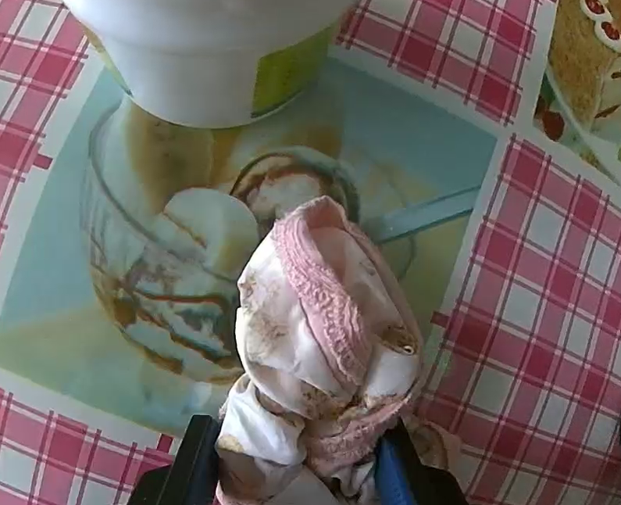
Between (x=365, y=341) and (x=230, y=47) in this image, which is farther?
(x=365, y=341)

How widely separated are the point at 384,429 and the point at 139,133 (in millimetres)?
96

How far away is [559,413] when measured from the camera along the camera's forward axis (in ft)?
0.435

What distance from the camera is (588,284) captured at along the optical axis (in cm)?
13.7

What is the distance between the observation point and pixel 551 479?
0.131 metres

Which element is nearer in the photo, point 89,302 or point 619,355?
point 89,302

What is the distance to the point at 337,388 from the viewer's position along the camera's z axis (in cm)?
9.8

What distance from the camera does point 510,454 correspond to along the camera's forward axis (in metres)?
0.129

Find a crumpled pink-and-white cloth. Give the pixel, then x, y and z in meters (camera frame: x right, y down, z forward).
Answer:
(326, 310), at (0.003, 0.012, 0.096)

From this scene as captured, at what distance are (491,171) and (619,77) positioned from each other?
7.5 centimetres

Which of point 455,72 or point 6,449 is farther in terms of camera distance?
point 455,72

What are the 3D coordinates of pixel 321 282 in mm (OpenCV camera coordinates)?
(2, 6, 97)

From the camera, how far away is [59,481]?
10.9 cm

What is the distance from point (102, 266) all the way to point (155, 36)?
0.229 ft

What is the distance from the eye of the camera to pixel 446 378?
12.8 cm

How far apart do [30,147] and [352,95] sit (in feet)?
0.293

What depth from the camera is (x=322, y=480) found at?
0.342ft

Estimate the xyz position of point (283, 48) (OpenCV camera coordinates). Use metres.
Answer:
(-0.004, -0.033, 0.073)
